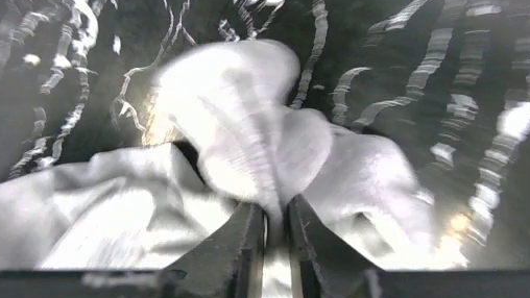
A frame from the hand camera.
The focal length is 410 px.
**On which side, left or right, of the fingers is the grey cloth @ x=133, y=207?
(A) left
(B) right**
(A) left

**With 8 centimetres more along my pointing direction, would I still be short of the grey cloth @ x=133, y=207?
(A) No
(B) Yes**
(A) No

